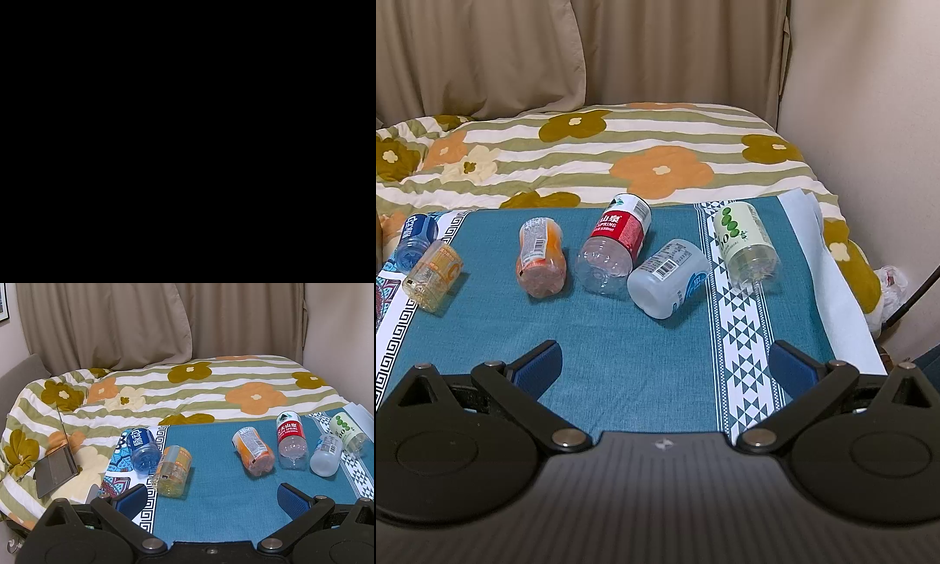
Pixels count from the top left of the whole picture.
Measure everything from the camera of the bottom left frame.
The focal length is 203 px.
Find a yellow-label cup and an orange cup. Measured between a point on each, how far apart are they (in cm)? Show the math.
Yellow-label cup: at (172, 475), depth ≈ 32.4 cm
Orange cup: at (253, 452), depth ≈ 35.1 cm
Offset in the image plane ≈ 14.3 cm
Depth offset = 35.1 − 32.4 = 2.7 cm
Straight-line distance = √(offset in the image plane² + depth offset²) = √(14.3² + 2.7²) = 14.6 cm
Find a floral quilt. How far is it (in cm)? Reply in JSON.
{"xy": [189, 386], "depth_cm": 102.4}
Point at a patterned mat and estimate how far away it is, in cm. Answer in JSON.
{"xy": [121, 468], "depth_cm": 41.0}
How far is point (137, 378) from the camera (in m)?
1.13
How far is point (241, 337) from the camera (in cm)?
135.9
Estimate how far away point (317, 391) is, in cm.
90.8
